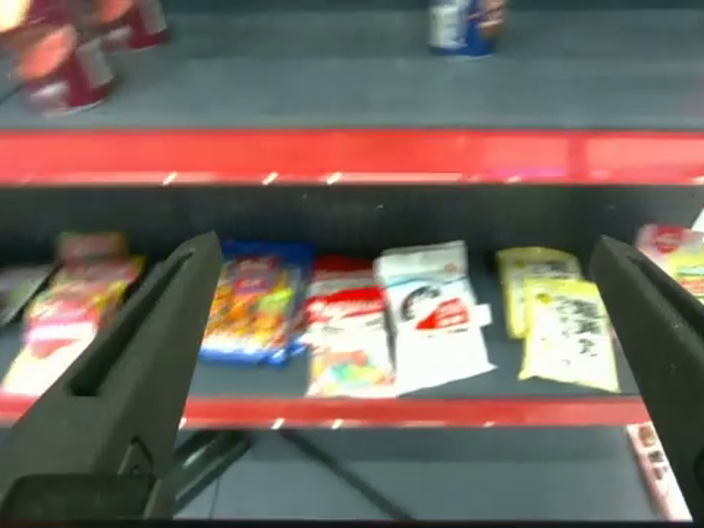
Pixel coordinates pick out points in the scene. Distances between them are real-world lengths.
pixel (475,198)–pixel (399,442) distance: 55.1 cm
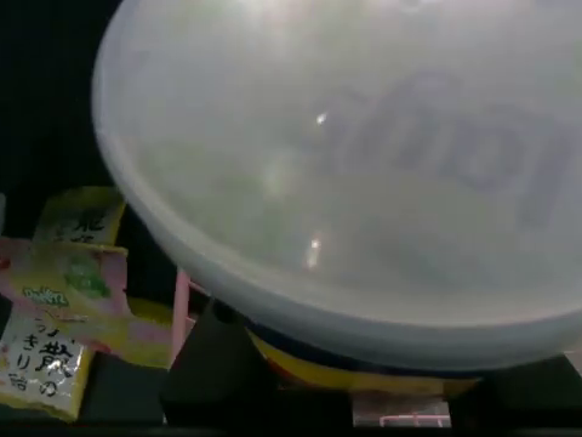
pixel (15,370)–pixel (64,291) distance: 24.0 cm
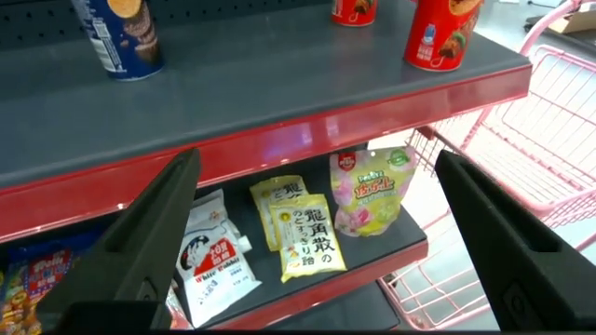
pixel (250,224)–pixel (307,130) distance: 44.3 cm
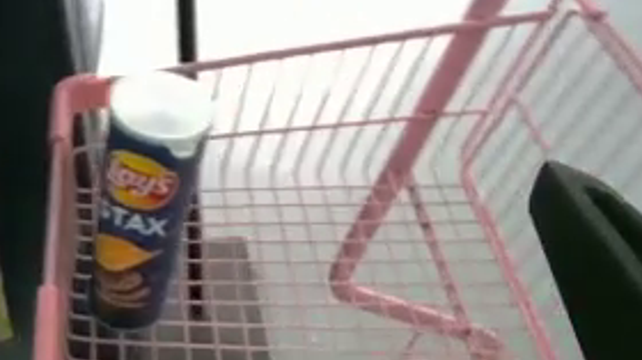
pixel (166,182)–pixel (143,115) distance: 4.6 cm
